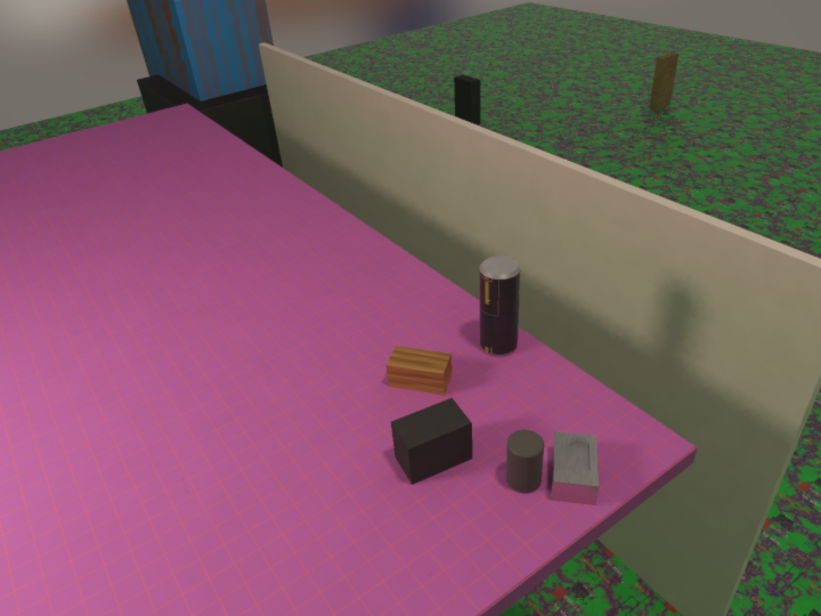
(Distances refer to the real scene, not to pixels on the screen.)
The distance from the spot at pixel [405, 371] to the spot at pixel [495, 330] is 5.3 inches.
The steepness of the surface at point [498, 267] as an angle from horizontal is 0 deg.
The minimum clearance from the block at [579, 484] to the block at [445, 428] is 3.6 inches.
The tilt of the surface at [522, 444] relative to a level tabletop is 0 deg.
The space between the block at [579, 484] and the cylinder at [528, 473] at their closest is 0.4 inches.
